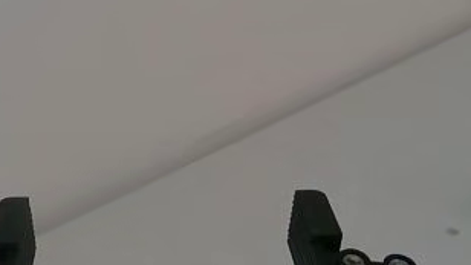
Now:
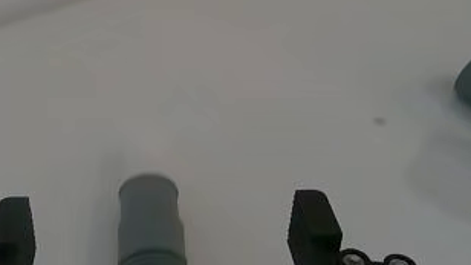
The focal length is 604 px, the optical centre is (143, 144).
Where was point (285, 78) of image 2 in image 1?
[355, 205]
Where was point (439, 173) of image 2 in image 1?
out of view
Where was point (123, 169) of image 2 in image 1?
out of view
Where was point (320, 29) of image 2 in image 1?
[388, 159]
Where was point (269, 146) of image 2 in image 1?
out of view
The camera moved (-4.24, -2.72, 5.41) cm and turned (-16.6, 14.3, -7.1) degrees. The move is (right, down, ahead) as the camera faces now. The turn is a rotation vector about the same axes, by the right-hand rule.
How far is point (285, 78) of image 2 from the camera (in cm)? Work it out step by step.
In image 1: (355, 205)
Lens distortion: small
With the camera's turn undone = (355, 205) rotated by (16.6, -14.3, 7.1) degrees = (199, 45)
Parallax in x = 199 − 285 = -86 px
Pixels from centre = 199 − 143 = 56 px
Depth = (focal length × move right − pixels from centre × move ahead) ÷ parallax = (604 × (-4.24) − 56 × 5.41) ÷ (-86) = (-2560.96 − 302.96) ÷ (-86) = -2863.92 ÷ (-86) = 33.3 cm
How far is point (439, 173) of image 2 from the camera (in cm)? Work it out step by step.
In image 1: out of view, so can't triangulate
Depth by eye ≈ 30.5 cm
